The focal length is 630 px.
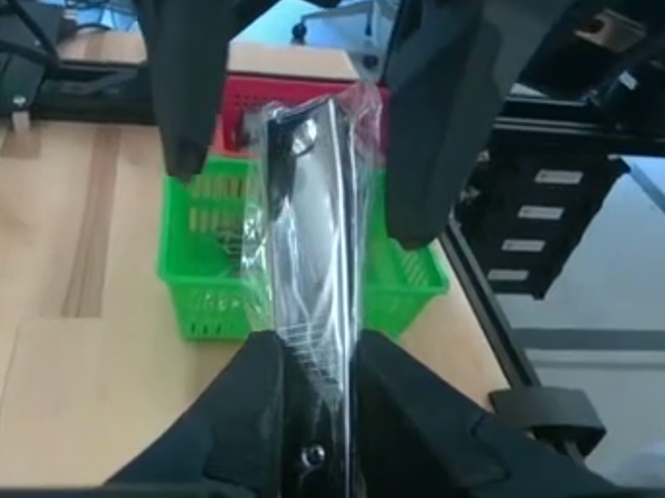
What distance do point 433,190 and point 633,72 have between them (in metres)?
0.554

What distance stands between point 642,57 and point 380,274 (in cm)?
24.1

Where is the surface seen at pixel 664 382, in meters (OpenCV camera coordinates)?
(0.813, 0.331, 1.638)

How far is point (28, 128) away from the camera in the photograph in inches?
18.52

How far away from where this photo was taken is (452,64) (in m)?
0.137

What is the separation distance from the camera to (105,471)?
27.8 centimetres

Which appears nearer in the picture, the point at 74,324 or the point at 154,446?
the point at 154,446

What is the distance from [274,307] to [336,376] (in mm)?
17

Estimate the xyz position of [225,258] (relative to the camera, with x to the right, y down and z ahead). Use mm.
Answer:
(-70, 6, 403)

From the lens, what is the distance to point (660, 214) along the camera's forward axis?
228.1 centimetres

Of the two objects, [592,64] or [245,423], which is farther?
[592,64]

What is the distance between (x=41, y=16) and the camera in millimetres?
562

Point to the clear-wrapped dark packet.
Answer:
(305, 278)

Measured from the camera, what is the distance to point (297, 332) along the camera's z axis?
106 mm

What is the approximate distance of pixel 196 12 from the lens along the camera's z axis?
111mm

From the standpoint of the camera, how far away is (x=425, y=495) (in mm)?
69

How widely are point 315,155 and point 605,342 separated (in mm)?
1758

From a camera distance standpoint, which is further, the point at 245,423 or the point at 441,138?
the point at 441,138
